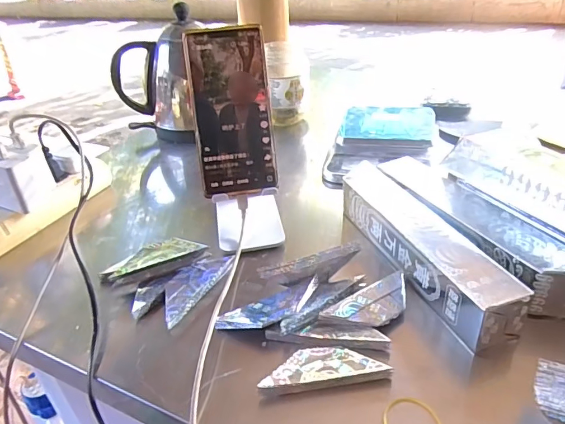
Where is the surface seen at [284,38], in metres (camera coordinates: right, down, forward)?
(0.003, -0.274, 0.696)

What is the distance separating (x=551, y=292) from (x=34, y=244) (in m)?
0.48

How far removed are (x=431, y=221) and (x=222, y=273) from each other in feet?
0.61

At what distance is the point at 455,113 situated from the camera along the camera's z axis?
24.89 inches

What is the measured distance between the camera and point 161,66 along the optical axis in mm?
611

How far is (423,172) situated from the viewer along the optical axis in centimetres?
45.4

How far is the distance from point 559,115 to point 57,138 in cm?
267.8

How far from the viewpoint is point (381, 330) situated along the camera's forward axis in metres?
0.33

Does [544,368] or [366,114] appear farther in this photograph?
[366,114]

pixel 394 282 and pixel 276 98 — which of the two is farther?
pixel 276 98

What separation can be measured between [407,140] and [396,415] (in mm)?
348

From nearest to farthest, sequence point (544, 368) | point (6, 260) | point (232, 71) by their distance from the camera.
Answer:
point (544, 368) → point (232, 71) → point (6, 260)

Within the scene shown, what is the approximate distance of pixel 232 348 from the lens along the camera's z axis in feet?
1.12

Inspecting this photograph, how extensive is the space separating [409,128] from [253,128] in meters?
0.23

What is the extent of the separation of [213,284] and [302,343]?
0.321ft

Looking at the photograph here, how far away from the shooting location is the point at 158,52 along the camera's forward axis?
1.979ft

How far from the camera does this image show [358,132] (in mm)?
556

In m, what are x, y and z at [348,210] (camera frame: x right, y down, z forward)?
(0.067, -0.002, 0.446)

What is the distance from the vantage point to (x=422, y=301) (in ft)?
1.17

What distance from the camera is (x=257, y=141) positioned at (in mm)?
419

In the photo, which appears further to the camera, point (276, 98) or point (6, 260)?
point (276, 98)

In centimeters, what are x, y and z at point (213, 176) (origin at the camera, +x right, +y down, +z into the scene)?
(-6.6, -3.4, 42.0)

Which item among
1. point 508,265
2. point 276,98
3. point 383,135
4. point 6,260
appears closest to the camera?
point 508,265
